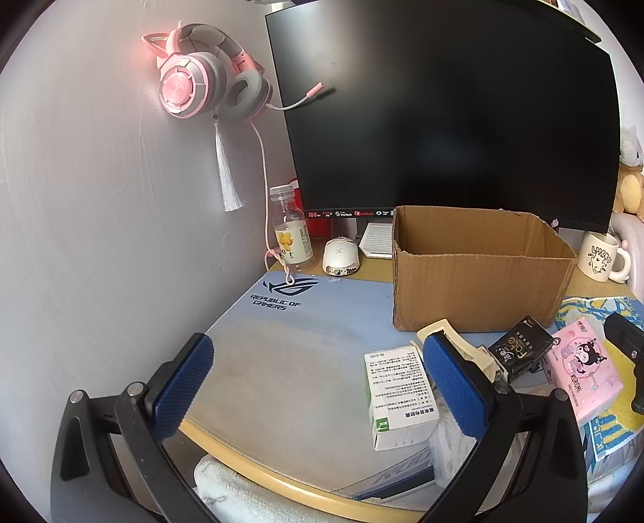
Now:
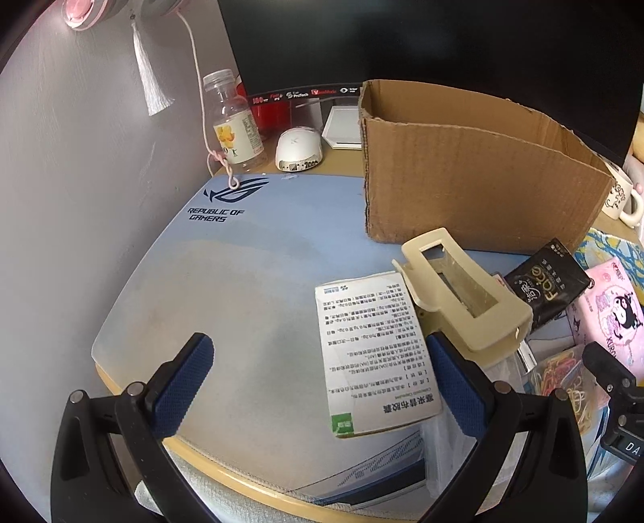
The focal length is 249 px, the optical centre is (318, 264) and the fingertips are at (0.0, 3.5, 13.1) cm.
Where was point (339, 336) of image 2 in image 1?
[379, 379]
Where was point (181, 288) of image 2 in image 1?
[253, 354]
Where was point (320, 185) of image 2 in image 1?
[359, 289]
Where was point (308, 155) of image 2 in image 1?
[349, 263]
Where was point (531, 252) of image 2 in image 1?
[513, 328]
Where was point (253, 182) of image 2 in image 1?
[305, 281]
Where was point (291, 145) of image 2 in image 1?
[336, 254]
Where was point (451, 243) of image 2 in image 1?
[450, 329]
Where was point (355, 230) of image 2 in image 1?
[385, 322]
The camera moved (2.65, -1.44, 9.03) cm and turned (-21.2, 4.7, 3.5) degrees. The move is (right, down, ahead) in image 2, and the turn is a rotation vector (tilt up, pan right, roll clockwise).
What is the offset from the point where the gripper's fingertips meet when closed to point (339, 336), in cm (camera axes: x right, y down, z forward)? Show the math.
Match in image 1: (379, 379)
Lens distortion: too large to triangulate
Depth ≈ 10.7 cm
Right of the camera = (x - centre x) · depth / focal length = (339 - 318) · 10.7 / 249 = 0.9 cm
Down from the camera = (y - centre y) · depth / focal length = (336 - 264) · 10.7 / 249 = 3.1 cm
Offset = (right, down, depth) - fingertips = (0.9, 3.1, 10.7) - (0.0, 3.5, 13.1) = (0.9, -0.4, -2.4) cm
Between the fingers? yes
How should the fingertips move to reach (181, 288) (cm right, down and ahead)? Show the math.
Match in image 1: (253, 354)
Lens distortion: too large to triangulate
Depth ≈ 20.1 cm
Right of the camera ≈ -12.4 cm
Down from the camera ≈ 2.2 cm
Offset = (right, down, depth) - fingertips = (-12.4, 2.2, 20.1) - (0.0, 3.5, 13.1) = (-12.4, -1.3, 7.0) cm
Between the fingers? no
